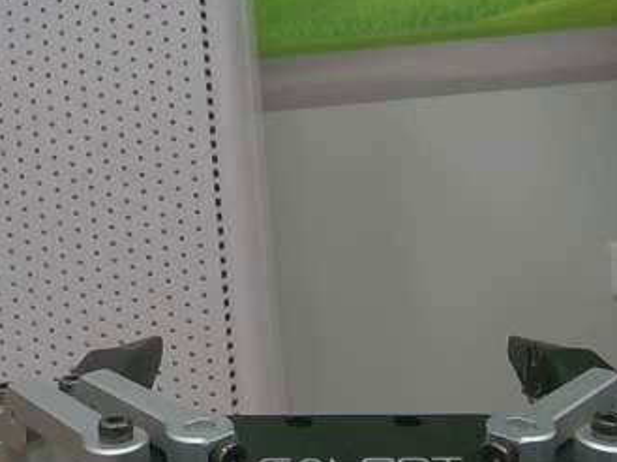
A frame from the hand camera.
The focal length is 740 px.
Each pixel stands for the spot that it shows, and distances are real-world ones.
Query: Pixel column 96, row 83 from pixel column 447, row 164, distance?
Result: Estimated: 63.7 centimetres.
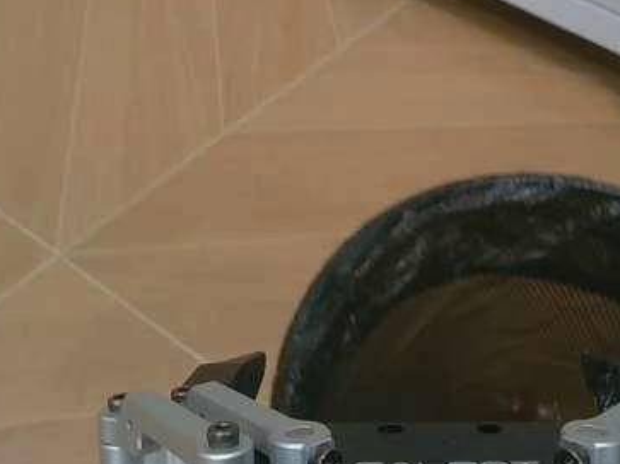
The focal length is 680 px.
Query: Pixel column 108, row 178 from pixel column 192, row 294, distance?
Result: Estimated: 15.2 centimetres.
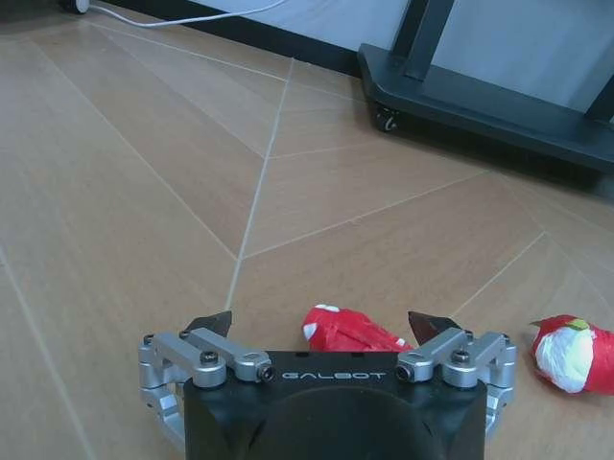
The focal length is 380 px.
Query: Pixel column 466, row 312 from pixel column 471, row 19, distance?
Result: Estimated: 88.0 centimetres.
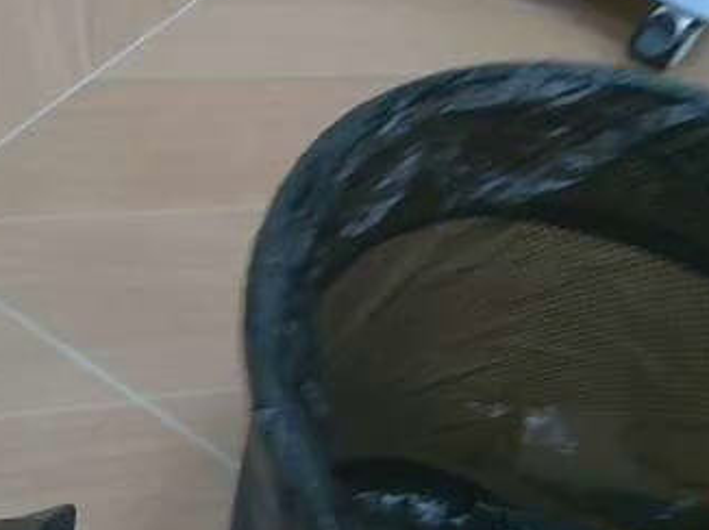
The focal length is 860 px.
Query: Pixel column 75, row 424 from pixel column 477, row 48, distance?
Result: Estimated: 49.6 centimetres.
